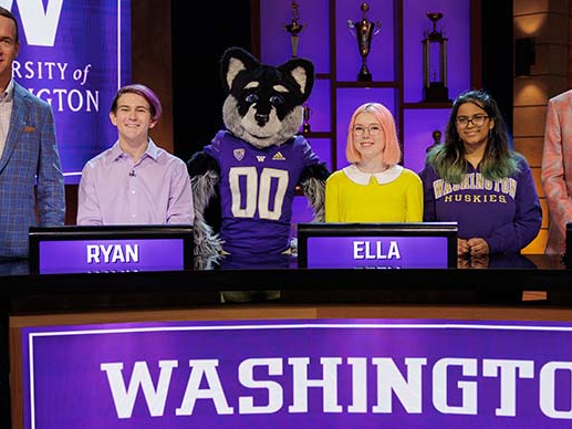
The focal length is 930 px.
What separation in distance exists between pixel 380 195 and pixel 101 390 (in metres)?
1.10

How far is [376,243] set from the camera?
8.29ft

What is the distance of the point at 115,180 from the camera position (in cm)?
319

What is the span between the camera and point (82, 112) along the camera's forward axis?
17.0 feet

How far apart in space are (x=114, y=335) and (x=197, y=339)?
9.0 inches

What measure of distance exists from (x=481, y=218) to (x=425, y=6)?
4996 millimetres

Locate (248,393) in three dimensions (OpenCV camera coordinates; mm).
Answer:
(-106, 506, 2638)

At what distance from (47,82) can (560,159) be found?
2.96 meters

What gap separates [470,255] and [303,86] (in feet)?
2.86

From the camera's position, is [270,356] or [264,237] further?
[264,237]

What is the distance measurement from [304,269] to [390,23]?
560cm

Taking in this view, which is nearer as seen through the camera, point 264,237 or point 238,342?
point 238,342

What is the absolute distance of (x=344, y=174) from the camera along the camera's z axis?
3.17m

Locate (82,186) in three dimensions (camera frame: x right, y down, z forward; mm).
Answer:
(-692, -96, 3216)

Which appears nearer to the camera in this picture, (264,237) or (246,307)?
(246,307)

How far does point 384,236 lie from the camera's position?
2.52 meters

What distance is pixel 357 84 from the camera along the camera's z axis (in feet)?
25.0

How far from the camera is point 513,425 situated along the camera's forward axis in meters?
2.55

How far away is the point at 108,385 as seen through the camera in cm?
262

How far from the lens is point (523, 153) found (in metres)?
7.64

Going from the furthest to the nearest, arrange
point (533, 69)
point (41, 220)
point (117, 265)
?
1. point (533, 69)
2. point (41, 220)
3. point (117, 265)

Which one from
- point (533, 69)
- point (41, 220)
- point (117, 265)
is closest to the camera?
point (117, 265)

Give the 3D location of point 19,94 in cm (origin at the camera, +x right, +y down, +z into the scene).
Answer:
(-83, -37, 297)
